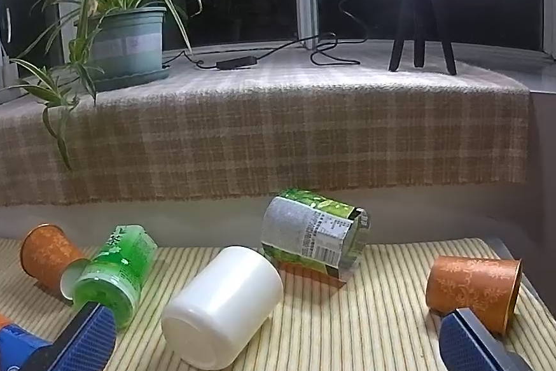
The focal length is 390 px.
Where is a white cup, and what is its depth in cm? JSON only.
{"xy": [212, 319], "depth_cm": 27.9}
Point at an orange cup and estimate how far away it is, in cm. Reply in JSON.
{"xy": [485, 287], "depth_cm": 29.5}
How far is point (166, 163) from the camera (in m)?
0.460
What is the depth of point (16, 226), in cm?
50.8
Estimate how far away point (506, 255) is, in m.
0.419
